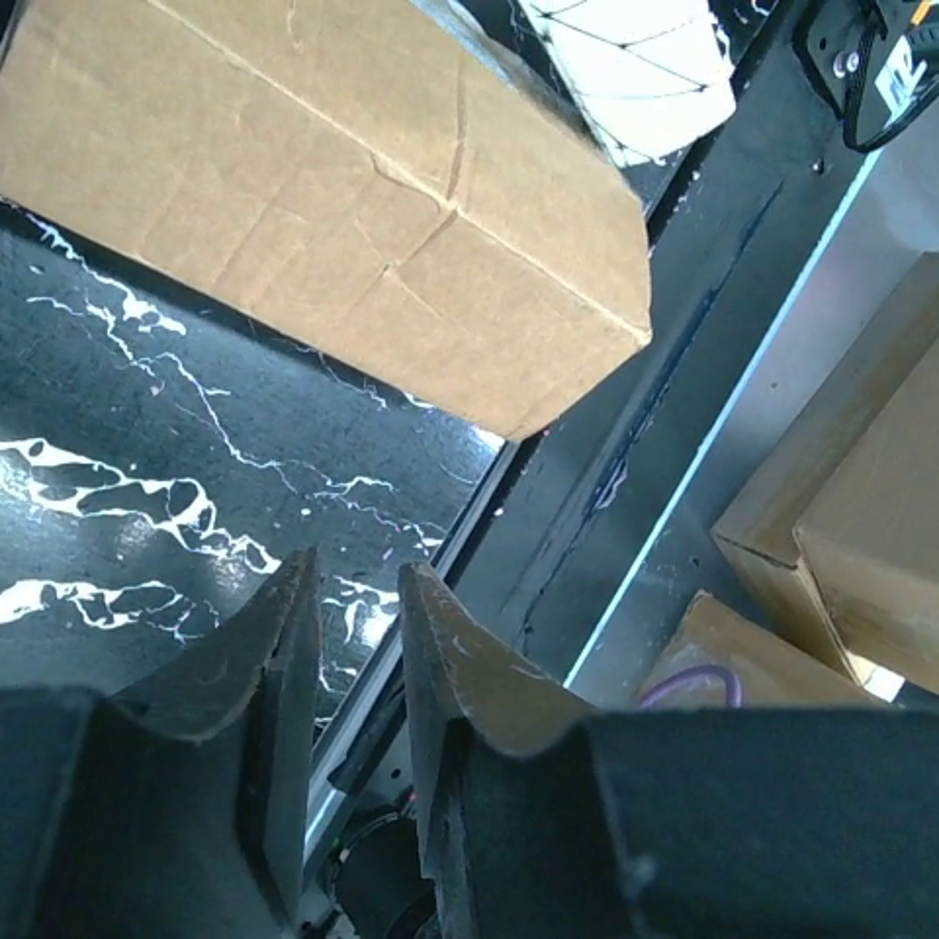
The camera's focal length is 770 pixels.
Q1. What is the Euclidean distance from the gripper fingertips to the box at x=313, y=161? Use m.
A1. About 0.131 m

